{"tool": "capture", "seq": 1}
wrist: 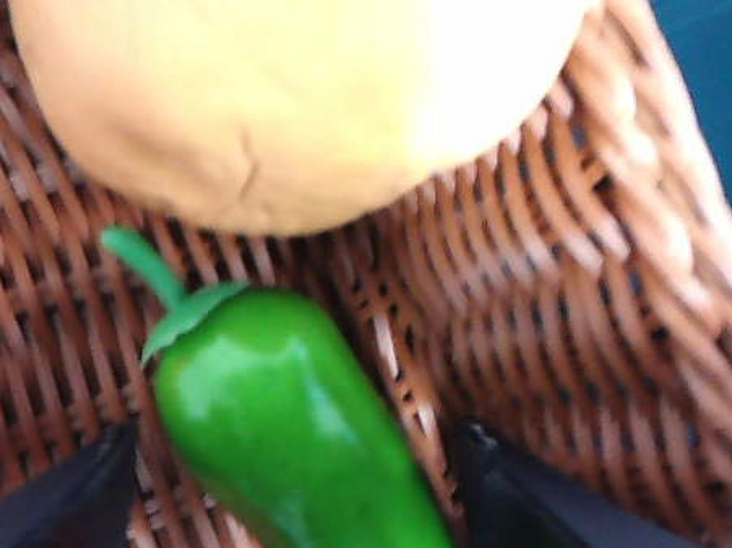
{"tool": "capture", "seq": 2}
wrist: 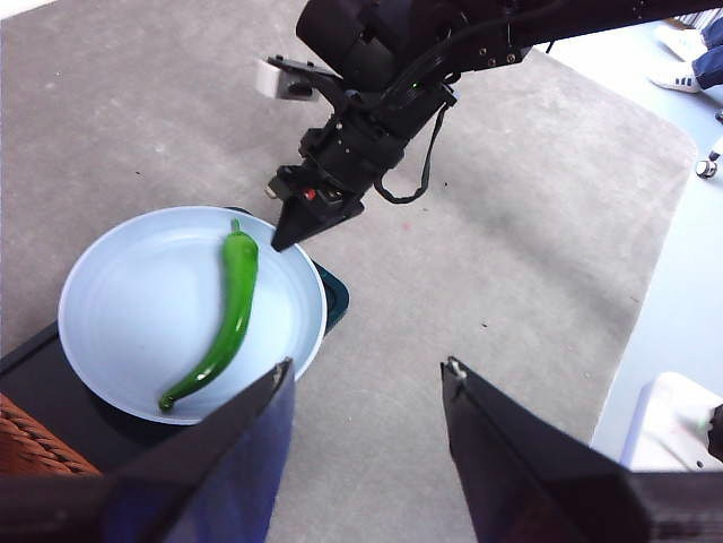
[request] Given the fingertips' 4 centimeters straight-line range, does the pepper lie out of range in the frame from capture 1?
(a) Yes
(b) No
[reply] b
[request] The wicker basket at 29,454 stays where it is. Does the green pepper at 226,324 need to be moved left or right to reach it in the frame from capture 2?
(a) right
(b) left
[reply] b
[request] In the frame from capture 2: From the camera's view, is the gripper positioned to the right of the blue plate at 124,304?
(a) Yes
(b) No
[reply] a
